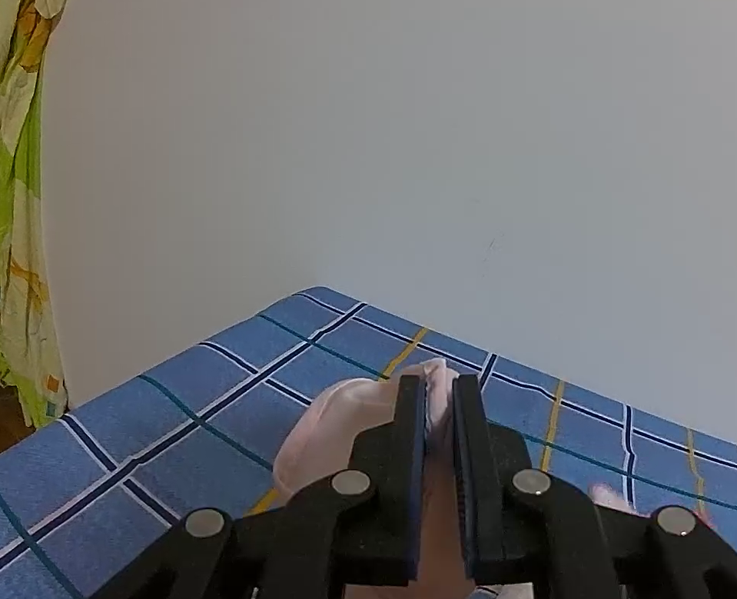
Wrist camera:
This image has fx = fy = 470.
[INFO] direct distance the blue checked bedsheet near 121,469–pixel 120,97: 62.0 cm.
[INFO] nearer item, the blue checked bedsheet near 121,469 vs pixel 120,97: The blue checked bedsheet near 121,469.
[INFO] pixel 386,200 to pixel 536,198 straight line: 15.8 cm.
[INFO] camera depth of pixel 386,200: 49.8 cm.
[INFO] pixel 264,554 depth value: 7.2 cm.
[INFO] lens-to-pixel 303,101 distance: 50.5 cm.
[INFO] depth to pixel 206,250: 63.3 cm.
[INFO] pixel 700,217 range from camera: 36.6 cm.
